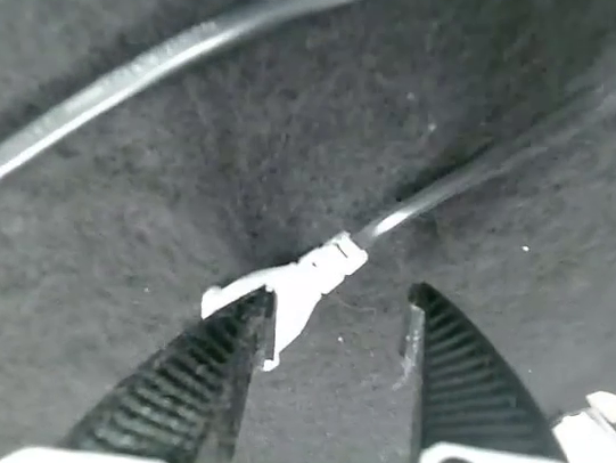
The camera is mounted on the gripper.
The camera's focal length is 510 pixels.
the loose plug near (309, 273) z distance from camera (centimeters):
12.5
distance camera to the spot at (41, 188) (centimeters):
9.6
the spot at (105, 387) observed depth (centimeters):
14.4
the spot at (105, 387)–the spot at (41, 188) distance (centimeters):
7.0
